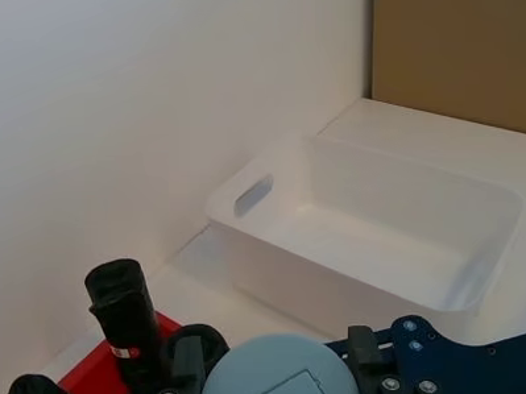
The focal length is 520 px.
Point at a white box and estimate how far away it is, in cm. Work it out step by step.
Pixel: (346, 235)
Endpoints: (328, 334), (380, 152)
Span in the image = √((380 - 328)² + (334 - 152)²) = 189 px
True span ≈ 22.2 cm
Distance = focal length × true span / span in the image = 520 × 22.2 / 189 = 61.1 cm
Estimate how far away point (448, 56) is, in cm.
85.1
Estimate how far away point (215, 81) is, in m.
0.656
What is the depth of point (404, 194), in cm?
62.7
